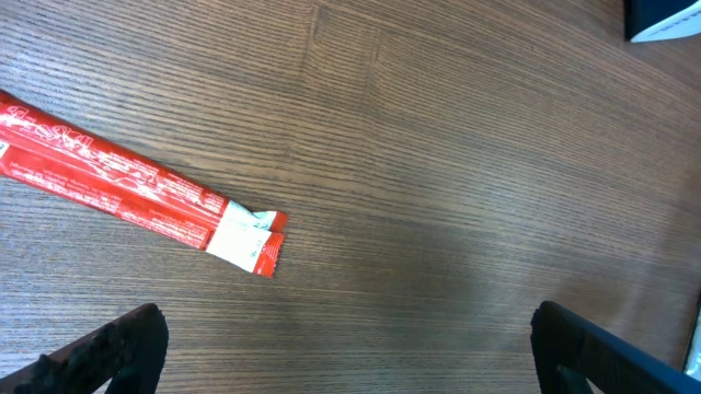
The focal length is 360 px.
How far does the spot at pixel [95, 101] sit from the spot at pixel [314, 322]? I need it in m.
0.150m.
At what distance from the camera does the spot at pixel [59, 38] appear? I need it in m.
0.149m.
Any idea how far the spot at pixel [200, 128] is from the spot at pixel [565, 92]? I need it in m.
0.241m.
